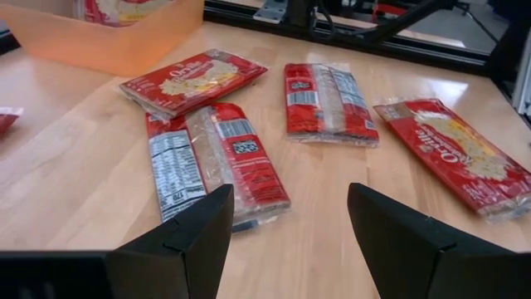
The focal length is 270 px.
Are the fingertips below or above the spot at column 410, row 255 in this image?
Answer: Above.
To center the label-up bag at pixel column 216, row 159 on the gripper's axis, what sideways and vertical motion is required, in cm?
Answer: Left by 6cm, then down by 4cm.
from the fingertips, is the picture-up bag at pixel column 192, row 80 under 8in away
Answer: No.
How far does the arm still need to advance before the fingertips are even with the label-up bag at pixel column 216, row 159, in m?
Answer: 0.14m.
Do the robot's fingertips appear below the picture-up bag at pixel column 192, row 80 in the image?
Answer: Yes.
